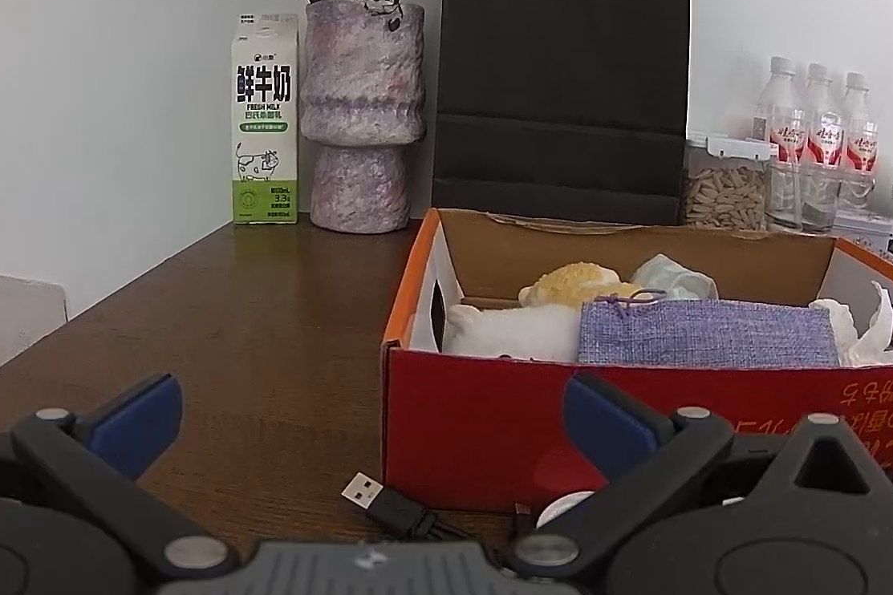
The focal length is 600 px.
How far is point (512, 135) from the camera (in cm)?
58.0
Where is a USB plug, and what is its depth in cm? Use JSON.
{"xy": [370, 495], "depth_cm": 21.2}
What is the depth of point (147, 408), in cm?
11.3
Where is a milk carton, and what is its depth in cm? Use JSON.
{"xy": [265, 132], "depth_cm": 64.4}
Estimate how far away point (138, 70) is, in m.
0.760
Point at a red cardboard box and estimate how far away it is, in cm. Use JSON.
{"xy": [485, 428], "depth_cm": 20.3}
